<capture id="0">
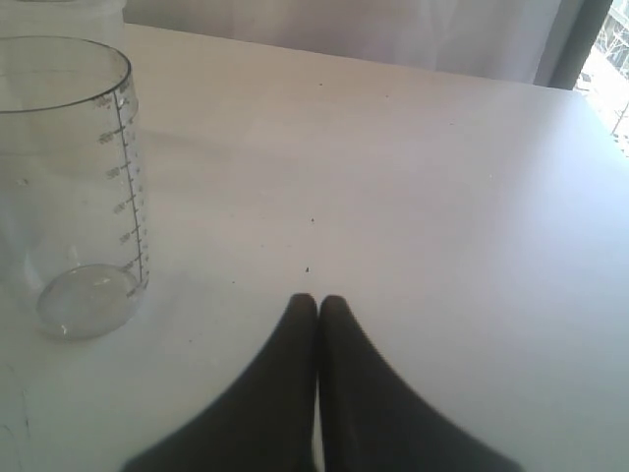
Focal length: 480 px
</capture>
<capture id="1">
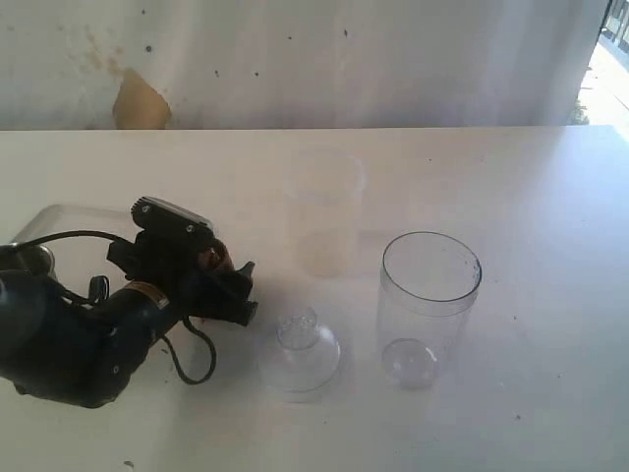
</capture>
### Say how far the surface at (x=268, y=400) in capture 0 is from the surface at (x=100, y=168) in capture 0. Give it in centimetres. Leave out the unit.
17.1

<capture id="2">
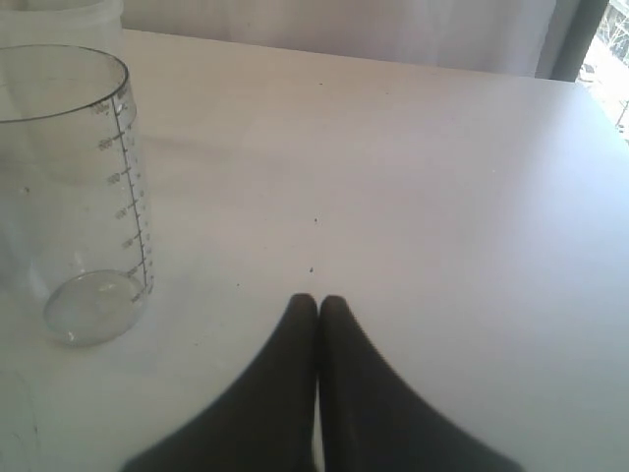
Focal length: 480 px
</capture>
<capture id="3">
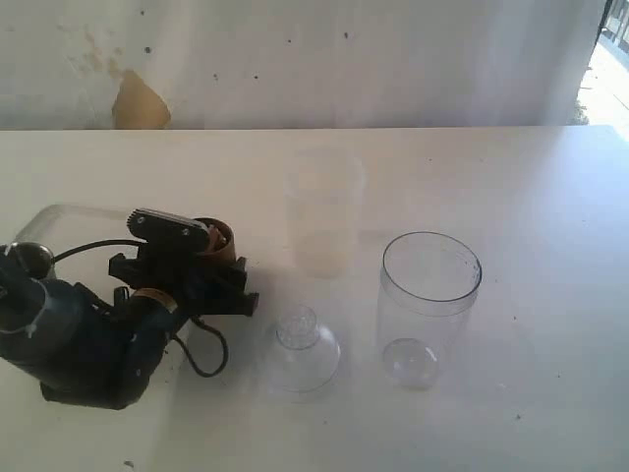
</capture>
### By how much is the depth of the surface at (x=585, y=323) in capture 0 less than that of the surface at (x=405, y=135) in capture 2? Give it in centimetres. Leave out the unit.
18.1

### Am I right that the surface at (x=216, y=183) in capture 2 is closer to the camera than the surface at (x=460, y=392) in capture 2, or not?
No

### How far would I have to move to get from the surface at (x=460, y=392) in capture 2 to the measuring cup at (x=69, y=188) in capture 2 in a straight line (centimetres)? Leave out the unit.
20.6

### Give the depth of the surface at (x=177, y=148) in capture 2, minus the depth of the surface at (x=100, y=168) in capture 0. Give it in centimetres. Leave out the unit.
21.4

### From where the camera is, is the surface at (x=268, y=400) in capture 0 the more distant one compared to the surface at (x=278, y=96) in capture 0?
No

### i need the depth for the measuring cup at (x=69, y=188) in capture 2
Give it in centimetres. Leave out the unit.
20.5

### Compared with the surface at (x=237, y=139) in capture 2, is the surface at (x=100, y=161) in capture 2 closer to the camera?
Yes

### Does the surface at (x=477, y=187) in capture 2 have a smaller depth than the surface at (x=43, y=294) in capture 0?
No

